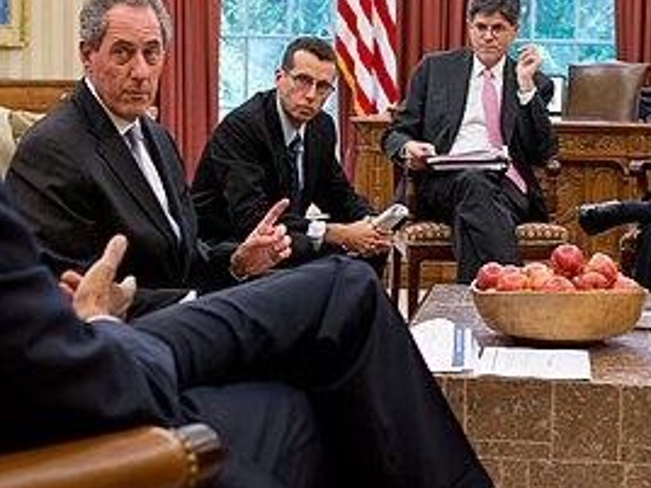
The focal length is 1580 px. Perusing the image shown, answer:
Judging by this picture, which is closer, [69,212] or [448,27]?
[69,212]

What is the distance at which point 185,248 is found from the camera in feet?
12.4

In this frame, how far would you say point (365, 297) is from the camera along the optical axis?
6.97 ft

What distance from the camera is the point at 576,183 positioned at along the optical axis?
24.9ft

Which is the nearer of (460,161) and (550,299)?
(550,299)

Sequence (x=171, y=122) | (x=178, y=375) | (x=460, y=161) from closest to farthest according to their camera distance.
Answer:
1. (x=178, y=375)
2. (x=460, y=161)
3. (x=171, y=122)

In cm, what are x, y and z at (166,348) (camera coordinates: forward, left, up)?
(201, 20, -13)

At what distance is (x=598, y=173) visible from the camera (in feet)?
24.9

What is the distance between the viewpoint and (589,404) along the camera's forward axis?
10.9 ft

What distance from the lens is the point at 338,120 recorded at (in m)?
9.52

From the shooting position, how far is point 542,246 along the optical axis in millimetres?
6105

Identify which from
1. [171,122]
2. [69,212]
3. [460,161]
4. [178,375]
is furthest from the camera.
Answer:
[171,122]

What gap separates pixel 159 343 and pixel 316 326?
22 centimetres

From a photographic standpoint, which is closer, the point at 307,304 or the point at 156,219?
the point at 307,304

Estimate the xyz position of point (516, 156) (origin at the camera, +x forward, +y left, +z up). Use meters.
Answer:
(6.38, -0.77, 0.35)

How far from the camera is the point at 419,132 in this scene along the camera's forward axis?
657 centimetres

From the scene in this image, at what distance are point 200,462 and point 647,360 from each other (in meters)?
2.13

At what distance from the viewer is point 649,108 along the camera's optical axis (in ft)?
25.8

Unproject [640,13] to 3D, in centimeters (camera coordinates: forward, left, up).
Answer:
(940, -188, 138)

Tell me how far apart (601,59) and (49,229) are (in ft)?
22.2

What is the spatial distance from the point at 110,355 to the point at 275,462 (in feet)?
1.31

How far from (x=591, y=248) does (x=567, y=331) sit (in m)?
4.09

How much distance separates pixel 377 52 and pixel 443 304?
4990 mm
